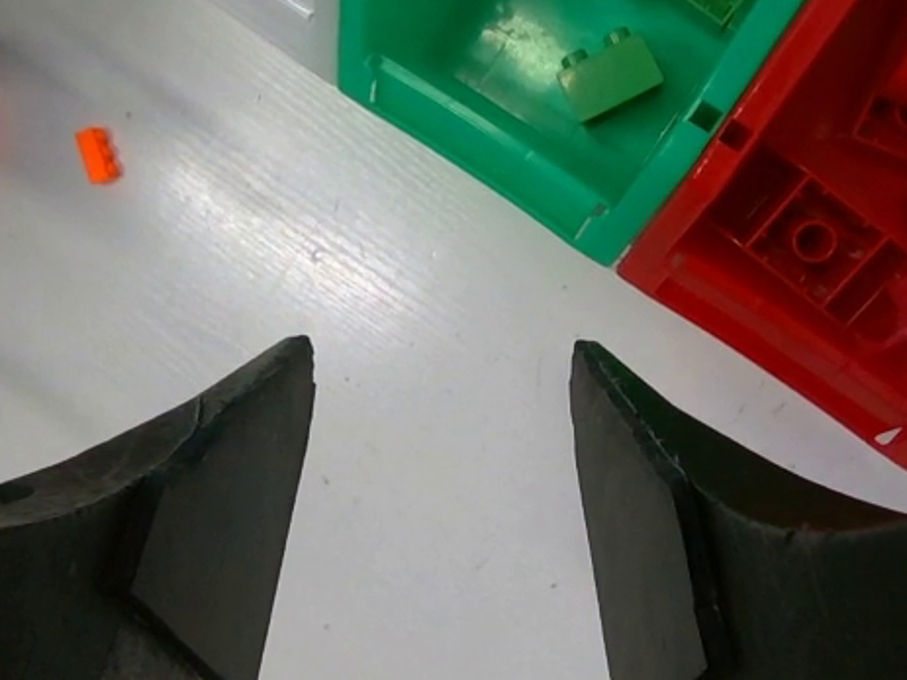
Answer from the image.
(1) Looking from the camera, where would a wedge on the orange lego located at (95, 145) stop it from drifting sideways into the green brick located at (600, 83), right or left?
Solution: right
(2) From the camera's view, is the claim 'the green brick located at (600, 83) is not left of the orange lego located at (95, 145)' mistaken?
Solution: no
